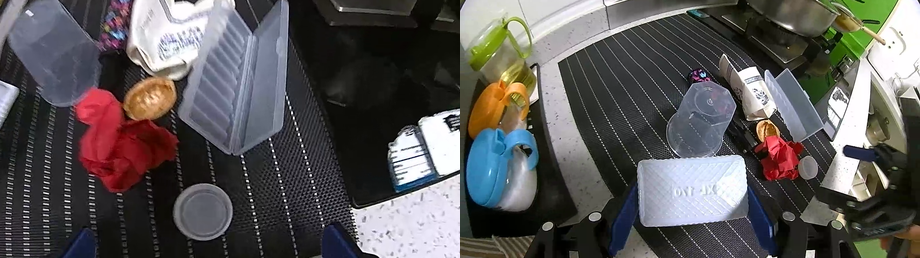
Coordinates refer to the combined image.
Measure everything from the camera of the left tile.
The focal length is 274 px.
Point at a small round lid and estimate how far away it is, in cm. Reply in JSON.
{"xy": [203, 211], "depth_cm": 15.3}
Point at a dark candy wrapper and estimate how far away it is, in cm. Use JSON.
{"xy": [114, 20], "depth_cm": 19.8}
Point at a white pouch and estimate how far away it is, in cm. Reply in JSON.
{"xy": [168, 34], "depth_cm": 19.1}
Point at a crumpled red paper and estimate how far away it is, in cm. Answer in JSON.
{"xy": [122, 143], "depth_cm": 14.0}
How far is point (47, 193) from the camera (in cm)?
17.3
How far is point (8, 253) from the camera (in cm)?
15.7
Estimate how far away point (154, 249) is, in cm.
15.4
